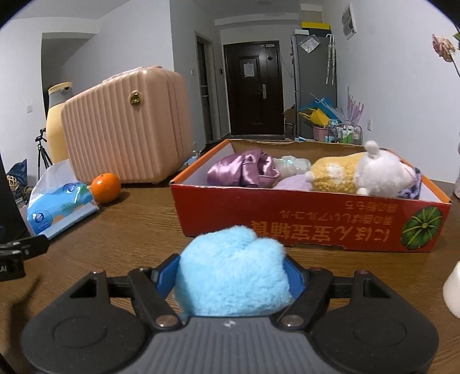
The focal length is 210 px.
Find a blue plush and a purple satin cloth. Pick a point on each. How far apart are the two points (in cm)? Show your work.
Blue plush: pixel (230, 276), depth ≈ 11.3 cm
Purple satin cloth: pixel (244, 170), depth ≈ 24.1 cm
Offset in the image plane ≈ 8.2 cm
Depth offset = 24.1 - 11.3 = 12.8 cm
Total distance = √(offset in the image plane² + depth offset²) = √(8.2² + 12.8²) = 15.2 cm
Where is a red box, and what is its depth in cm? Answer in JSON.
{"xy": [316, 221], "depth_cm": 19.8}
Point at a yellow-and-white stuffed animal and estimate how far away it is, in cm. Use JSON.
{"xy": [359, 175], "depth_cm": 17.6}
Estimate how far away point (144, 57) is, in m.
2.10
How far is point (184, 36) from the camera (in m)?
2.21
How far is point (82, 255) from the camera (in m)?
0.23
